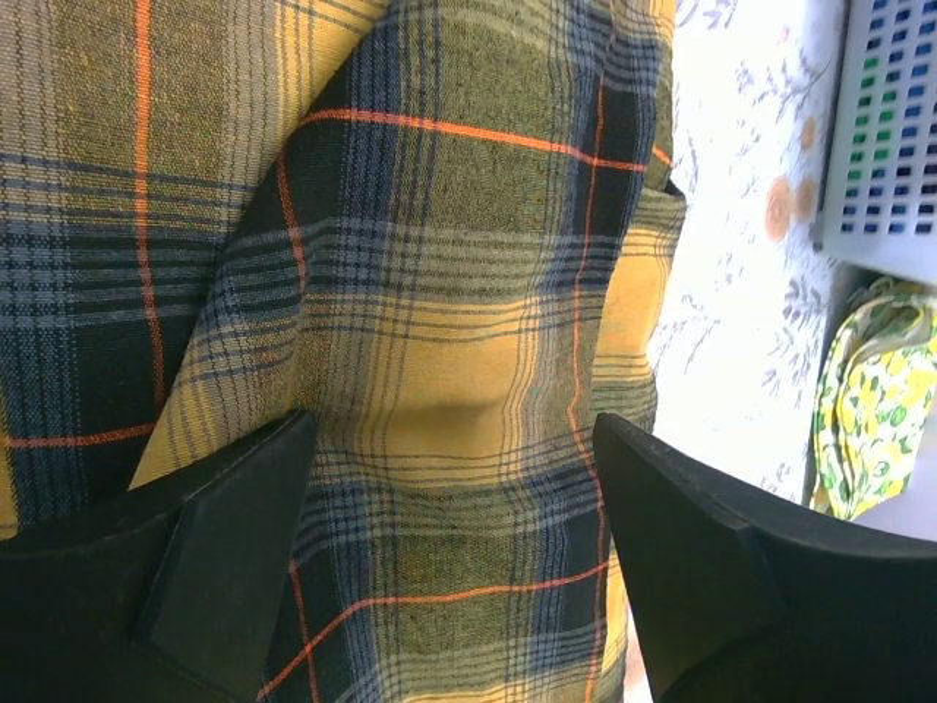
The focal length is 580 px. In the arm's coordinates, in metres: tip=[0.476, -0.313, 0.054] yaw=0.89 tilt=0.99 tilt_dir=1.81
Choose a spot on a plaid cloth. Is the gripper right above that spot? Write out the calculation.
Plaid cloth: at (437, 277)
Going straight down, the gripper lands at: (436, 421)
Error right in the picture ≈ -0.006 m
Error up in the picture ≈ 0.038 m
Picture right, in the arm's axes = (cos(yaw), sin(yaw)) = (cos(0.89), sin(0.89)) = (0.629, 0.777)
Picture up, in the arm's axes = (-sin(yaw), cos(yaw)) = (-0.777, 0.629)
Move = error right · picture right + error up · picture up = -0.006 · (0.629, 0.777) + 0.038 · (-0.777, 0.629) = (-0.033, 0.019) m
Target = tip + move = (0.476, -0.313) + (-0.033, 0.019) = (0.443, -0.294) m
Length of the move = √((-0.033)² + 0.019²) = 0.038 m
Lined up (within 0.02 m)? 0.038 ≥ 0.02, so no
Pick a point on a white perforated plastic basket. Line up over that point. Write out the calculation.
White perforated plastic basket: at (880, 201)
Going straight down, the gripper lands at: (436, 421)
Error right in the picture ≈ 0.321 m
Error up in the picture ≈ 0.081 m
Picture right, in the arm's axes = (cos(yaw), sin(yaw)) = (cos(0.89), sin(0.89)) = (0.629, 0.777)
Picture up, in the arm's axes = (-sin(yaw), cos(yaw)) = (-0.777, 0.629)
Move = error right · picture right + error up · picture up = 0.321 · (0.629, 0.777) + 0.081 · (-0.777, 0.629) = (0.139, 0.300) m
Target = tip + move = (0.476, -0.313) + (0.139, 0.300) = (0.615, -0.013) m
Length of the move = √(0.139² + 0.300²) = 0.331 m
Lined up before the move (within 0.02 m)? 0.331 ≥ 0.02, so no
